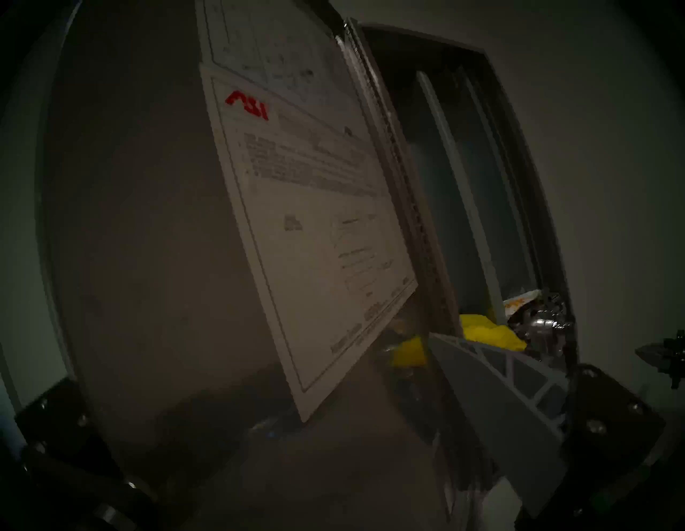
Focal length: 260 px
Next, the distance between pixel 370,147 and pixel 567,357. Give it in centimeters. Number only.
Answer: 49.3
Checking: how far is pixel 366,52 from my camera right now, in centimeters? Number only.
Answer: 28.0
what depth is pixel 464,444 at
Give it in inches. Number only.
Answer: 11.7
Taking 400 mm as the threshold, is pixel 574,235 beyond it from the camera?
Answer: Yes.
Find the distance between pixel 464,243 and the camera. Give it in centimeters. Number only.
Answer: 37.1
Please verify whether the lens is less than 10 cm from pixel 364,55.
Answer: No.
